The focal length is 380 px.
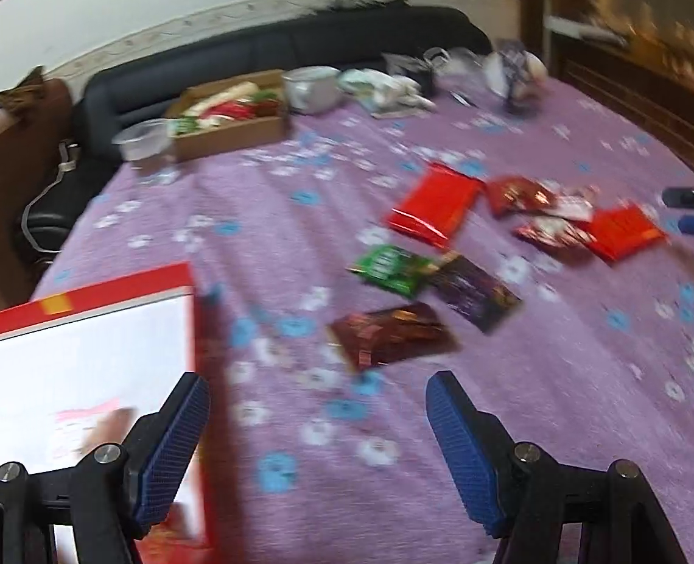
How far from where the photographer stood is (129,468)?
6.4 cm

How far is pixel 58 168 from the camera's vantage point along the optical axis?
114.8 centimetres

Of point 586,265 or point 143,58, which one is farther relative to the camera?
point 143,58

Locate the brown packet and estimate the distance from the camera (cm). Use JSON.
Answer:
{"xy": [394, 336], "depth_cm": 21.7}

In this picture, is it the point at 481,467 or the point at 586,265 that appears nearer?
the point at 481,467

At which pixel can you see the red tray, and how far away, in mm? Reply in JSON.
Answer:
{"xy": [50, 306], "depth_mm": 230}

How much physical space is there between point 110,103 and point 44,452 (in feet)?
5.192

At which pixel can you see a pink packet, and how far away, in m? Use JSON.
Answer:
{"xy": [83, 424], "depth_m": 0.179}

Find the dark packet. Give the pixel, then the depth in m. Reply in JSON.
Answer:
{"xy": [482, 290], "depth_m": 0.247}

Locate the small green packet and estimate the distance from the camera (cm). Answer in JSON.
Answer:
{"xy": [391, 269], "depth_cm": 25.8}

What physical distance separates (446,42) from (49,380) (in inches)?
68.24

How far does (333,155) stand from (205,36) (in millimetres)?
1466

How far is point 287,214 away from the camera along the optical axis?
1.108 feet

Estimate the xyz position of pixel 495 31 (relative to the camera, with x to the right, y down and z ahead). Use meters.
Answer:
(0.815, -1.302, 1.545)

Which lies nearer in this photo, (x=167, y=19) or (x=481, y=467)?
(x=481, y=467)

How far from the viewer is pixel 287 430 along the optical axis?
0.189m

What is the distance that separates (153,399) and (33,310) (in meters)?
0.149

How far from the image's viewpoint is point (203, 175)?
422mm

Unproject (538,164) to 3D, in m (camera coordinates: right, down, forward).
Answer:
(0.232, -0.139, 0.393)

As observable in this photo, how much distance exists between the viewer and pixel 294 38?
127.1 centimetres

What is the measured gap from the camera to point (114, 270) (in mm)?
297

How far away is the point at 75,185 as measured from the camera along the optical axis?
1.073 m
